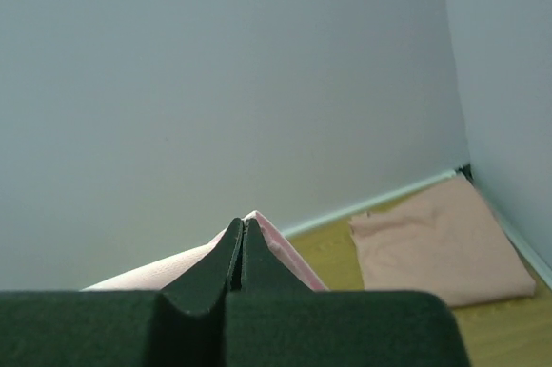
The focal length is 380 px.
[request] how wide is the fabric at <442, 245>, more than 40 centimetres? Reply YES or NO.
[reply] NO
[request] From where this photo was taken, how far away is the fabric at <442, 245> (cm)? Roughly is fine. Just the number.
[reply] 63
